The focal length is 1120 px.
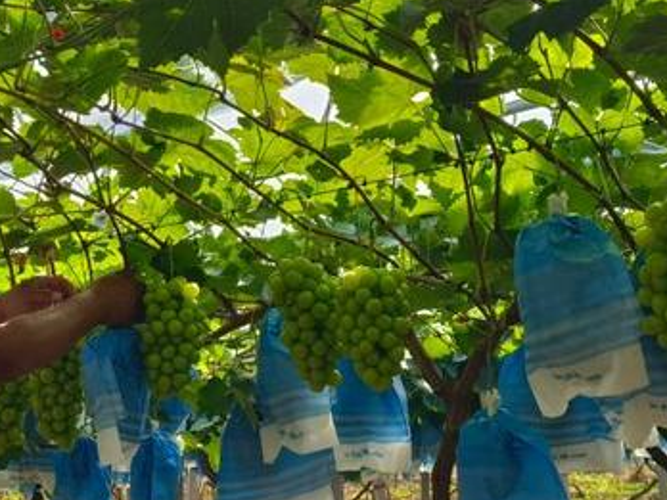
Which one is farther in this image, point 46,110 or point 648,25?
point 46,110

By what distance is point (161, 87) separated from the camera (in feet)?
8.65

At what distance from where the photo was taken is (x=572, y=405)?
2964mm

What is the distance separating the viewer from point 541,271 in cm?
205

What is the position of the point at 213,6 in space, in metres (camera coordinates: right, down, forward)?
(-0.19, -0.38, 1.72)

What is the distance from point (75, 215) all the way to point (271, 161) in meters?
0.82

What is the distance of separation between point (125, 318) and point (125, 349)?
0.28 meters

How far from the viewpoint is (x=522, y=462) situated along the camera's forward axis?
2794 mm

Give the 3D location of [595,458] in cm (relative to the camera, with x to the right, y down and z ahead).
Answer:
(67, 53, 291)

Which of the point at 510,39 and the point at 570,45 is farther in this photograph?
the point at 570,45

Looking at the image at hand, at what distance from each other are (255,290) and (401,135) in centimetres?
123

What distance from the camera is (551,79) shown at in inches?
89.4

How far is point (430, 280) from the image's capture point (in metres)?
3.13

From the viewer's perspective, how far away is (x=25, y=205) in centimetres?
372

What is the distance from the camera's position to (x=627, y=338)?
1986 mm

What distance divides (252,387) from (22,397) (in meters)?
0.70

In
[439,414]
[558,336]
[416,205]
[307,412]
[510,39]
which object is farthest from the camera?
[439,414]

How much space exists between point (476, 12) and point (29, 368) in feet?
3.70

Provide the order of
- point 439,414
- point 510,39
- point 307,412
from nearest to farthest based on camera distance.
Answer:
point 510,39 → point 307,412 → point 439,414

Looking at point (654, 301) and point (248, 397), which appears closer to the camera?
point (654, 301)

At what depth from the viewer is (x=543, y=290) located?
80.4 inches

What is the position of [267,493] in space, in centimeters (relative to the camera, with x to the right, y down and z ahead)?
(-20, 72, 336)

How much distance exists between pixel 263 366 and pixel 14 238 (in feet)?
3.59
